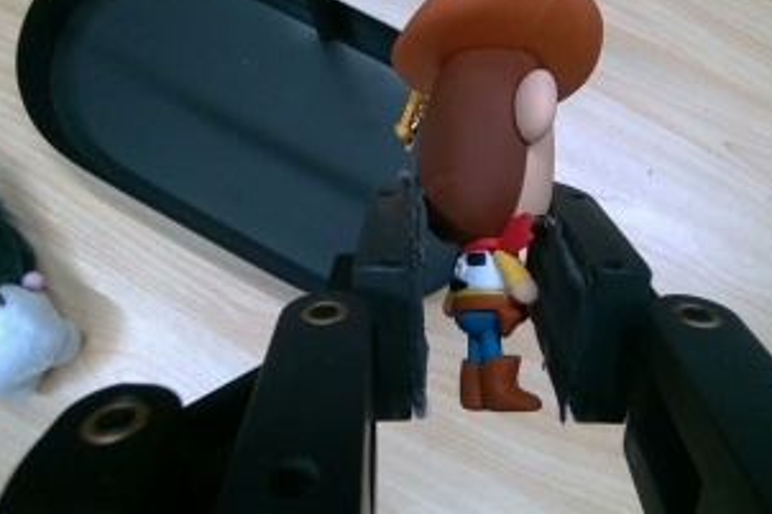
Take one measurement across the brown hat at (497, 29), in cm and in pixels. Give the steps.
True span ≈ 3.5 cm
Edge pixels: (408, 26), (602, 34)
Apparent span = √((602 - 408)² + (34 - 26)²) = 194 px
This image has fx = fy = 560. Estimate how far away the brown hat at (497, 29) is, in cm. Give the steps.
Distance = focal length · true span / apparent span = 560 · 3.5 / 194 = 10.1 cm
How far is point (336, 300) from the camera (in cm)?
7.8
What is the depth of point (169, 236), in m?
0.33
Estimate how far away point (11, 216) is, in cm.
32.6
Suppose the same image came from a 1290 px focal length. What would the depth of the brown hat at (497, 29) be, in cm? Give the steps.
Distance = focal length · true span / apparent span = 1290 · 3.5 / 194 = 23.3 cm
